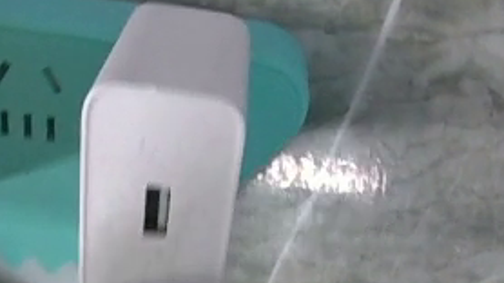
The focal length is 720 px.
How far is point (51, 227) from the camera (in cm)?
21.2
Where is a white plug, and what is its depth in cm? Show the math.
Location: (164, 162)
Edge pixels: (81, 153), (242, 164)
Size in pixels = √((242 - 81)² + (164 - 153)²) = 161 px
True size ≈ 3.1 cm
Distance = focal length · true size / size in pixels = 720 · 3.1 / 161 = 13.9 cm
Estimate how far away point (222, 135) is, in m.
0.136
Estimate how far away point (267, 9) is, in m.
0.214
